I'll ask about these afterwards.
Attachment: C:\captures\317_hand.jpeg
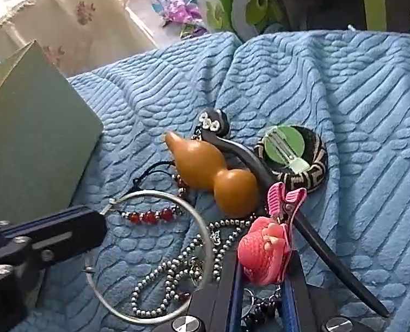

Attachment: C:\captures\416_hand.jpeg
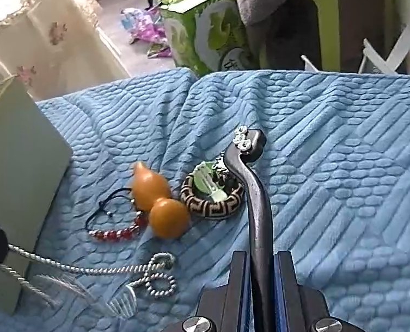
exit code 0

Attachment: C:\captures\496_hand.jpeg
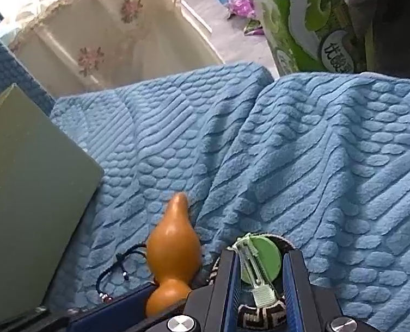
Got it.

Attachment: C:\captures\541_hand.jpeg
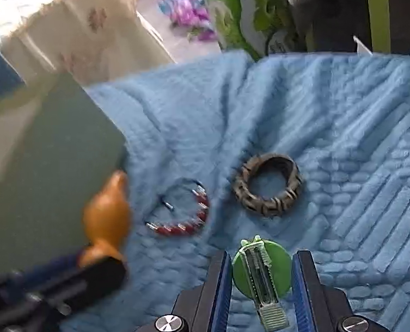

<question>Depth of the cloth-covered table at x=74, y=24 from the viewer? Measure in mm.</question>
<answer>621</answer>
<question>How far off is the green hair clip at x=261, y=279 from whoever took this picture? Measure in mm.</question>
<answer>114</answer>
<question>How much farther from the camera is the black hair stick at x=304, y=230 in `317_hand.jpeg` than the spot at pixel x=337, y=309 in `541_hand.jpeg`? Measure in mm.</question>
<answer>77</answer>
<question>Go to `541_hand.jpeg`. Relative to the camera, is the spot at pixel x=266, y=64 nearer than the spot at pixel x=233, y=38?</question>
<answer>Yes</answer>
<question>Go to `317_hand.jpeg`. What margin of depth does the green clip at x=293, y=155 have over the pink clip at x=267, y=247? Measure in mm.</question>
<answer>91</answer>
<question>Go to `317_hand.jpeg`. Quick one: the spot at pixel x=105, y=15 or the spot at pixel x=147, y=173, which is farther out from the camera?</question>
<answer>spot at pixel x=105, y=15</answer>
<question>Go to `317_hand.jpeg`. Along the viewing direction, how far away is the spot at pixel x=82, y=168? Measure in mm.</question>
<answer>277</answer>
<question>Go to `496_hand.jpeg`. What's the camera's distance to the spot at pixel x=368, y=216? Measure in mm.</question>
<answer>153</answer>
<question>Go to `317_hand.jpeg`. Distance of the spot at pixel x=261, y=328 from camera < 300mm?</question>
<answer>Yes</answer>
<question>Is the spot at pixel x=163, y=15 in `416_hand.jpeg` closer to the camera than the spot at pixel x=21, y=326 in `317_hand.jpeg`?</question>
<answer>No</answer>
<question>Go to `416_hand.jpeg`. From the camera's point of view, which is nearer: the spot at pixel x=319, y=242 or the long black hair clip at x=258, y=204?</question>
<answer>long black hair clip at x=258, y=204</answer>
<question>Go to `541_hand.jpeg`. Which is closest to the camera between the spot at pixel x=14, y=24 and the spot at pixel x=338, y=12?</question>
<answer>spot at pixel x=14, y=24</answer>
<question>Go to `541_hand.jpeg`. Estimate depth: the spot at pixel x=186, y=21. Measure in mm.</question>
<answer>1247</answer>
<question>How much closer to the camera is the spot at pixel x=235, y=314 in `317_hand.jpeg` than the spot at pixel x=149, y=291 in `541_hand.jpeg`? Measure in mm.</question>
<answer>143</answer>
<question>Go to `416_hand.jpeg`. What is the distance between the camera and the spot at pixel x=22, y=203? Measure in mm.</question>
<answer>264</answer>
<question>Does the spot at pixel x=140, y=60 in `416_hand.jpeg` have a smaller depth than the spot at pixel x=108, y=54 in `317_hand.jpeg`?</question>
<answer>No</answer>
